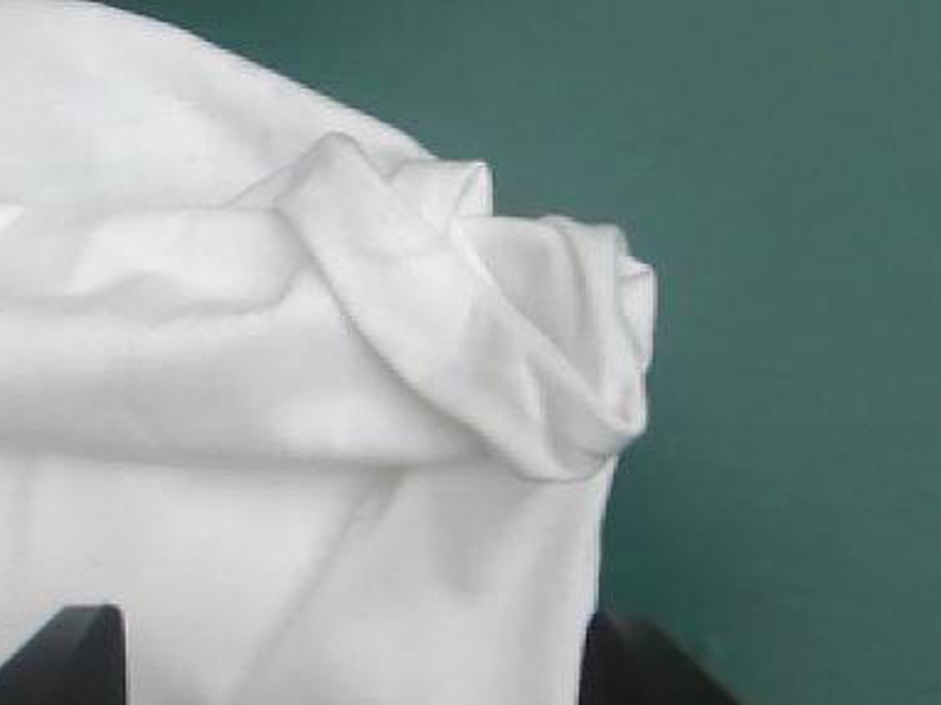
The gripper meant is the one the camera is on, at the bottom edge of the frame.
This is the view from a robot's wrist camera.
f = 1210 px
Projected onto the approach axis, the distance from the fingertips to the T-shirt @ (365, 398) comes to 10.1 cm.
The side-to-side move that centers the gripper on the T-shirt is 0.4 cm right.
